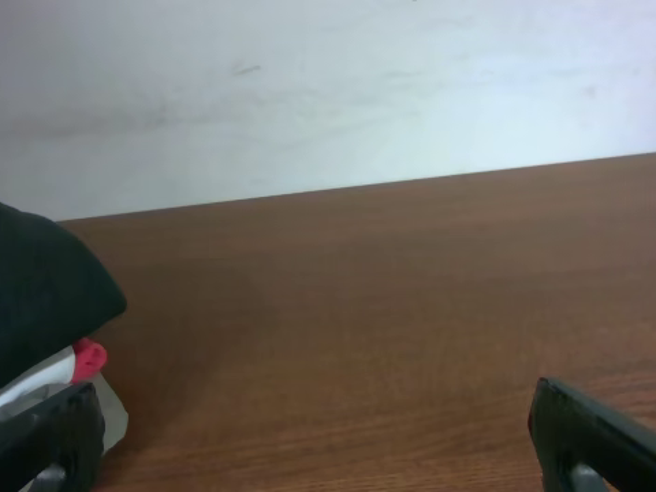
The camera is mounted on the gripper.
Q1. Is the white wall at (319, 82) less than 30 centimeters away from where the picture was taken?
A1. No

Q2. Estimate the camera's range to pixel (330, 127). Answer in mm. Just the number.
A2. 587

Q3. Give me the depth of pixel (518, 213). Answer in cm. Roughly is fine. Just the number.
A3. 52

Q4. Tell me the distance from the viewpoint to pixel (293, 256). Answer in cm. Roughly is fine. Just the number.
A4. 48

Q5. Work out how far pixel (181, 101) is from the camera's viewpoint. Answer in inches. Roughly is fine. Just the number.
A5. 22

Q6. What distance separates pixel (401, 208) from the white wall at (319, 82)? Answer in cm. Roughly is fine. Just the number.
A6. 19

